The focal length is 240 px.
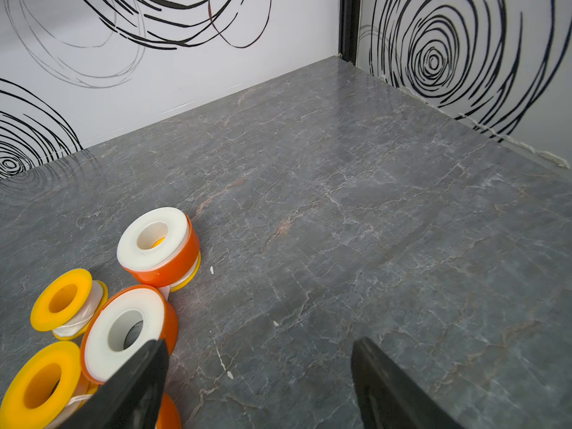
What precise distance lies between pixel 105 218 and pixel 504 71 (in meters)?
0.538

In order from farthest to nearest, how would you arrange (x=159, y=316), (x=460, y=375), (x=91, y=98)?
(x=91, y=98), (x=159, y=316), (x=460, y=375)

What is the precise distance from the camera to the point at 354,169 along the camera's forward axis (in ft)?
0.978

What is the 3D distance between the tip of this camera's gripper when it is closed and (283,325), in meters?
0.106

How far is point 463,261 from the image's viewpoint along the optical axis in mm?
213

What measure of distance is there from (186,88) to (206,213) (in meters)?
0.333

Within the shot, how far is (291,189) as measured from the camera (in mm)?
292

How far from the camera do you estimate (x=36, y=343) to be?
0.208 m

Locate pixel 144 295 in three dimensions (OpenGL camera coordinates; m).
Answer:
(-0.126, -0.067, -0.200)

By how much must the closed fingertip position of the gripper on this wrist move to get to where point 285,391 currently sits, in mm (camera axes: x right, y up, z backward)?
(9, -64, -73)

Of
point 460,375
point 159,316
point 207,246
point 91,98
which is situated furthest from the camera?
point 91,98

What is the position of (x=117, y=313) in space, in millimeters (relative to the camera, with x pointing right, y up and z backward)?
(-146, -80, -193)

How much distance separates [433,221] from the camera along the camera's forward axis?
0.786 feet

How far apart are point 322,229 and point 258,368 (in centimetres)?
13.0

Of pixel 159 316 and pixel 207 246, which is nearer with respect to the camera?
pixel 159 316

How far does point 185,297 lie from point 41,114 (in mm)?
498

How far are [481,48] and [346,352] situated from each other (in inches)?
15.22

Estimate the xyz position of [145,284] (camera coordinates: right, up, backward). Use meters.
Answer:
(-0.131, -0.061, -0.209)

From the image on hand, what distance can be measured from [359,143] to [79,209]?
41.4cm

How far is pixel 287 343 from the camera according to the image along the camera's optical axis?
0.187 metres

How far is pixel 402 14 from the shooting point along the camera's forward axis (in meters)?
0.423

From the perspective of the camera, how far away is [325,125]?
1.208 ft

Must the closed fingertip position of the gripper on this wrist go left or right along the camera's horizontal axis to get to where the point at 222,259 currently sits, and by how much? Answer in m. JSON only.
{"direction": "left", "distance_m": 0.056}

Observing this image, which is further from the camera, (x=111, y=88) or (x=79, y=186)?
(x=111, y=88)

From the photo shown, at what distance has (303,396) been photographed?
165mm

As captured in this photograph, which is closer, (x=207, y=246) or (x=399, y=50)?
(x=207, y=246)

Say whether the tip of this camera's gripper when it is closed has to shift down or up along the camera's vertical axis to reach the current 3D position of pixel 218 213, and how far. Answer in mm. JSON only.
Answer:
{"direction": "up", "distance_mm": 52}
